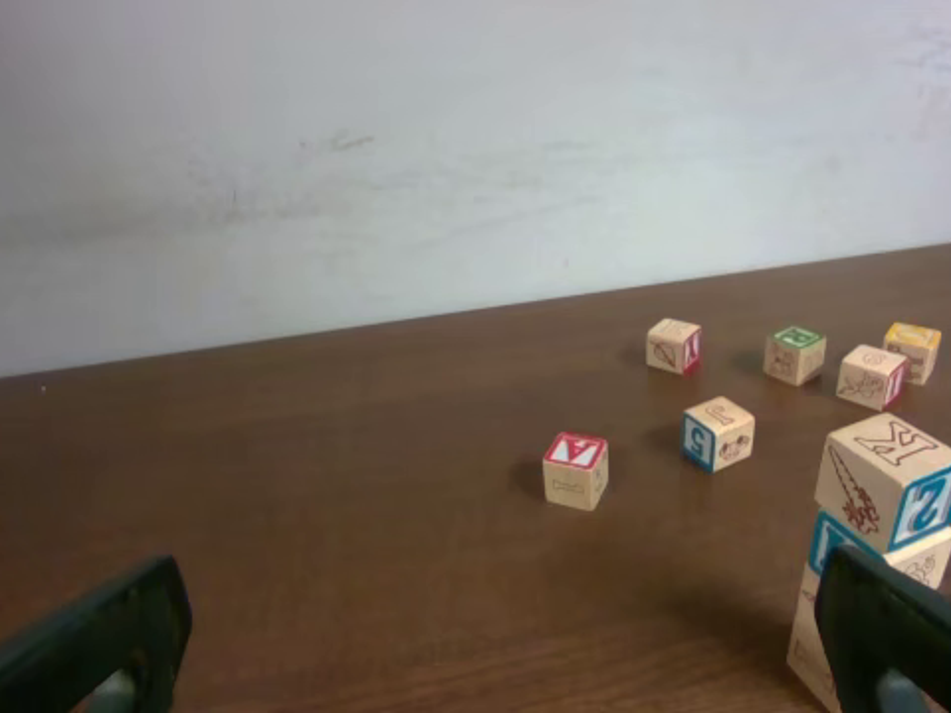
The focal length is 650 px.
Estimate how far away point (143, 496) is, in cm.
42.2
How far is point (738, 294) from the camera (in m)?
0.617
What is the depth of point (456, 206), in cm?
59.0
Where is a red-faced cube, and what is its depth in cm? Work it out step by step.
Location: (577, 456)
Edge pixels: (575, 434), (575, 506)
Size in pixels = 506 − 434 = 72 px
Physical size ≈ 4.1 cm
Depth = focal length × physical size ÷ size in pixels = 650 × 4.1 ÷ 72 = 37.0 cm
